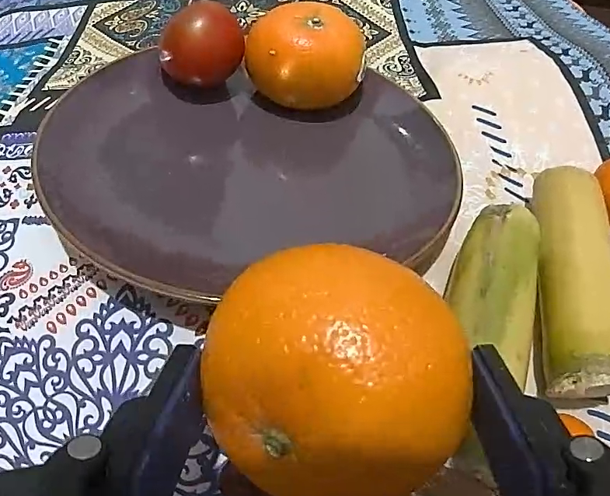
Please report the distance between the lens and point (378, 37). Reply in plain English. Point (378, 37) has a depth from the camera of 31.2 centimetres.
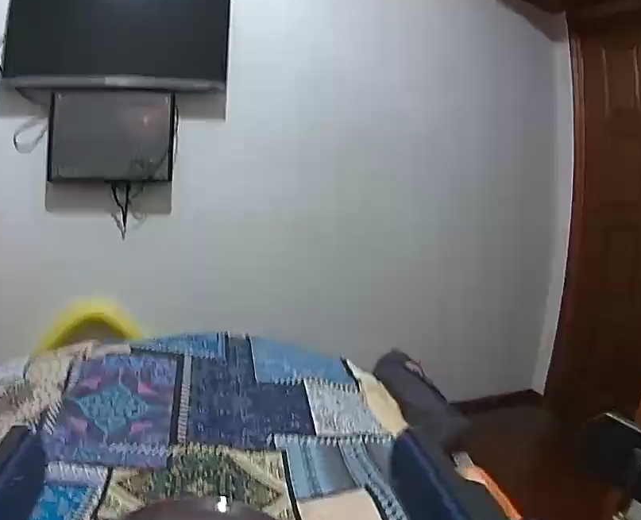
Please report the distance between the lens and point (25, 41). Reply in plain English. Point (25, 41) has a depth from the camera of 120.4 centimetres.
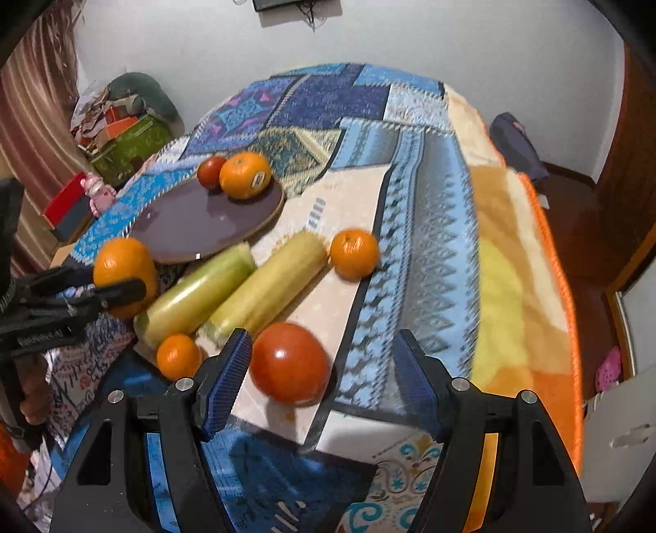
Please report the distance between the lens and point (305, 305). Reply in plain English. Point (305, 305) has a depth from the camera of 18.3 centimetres.
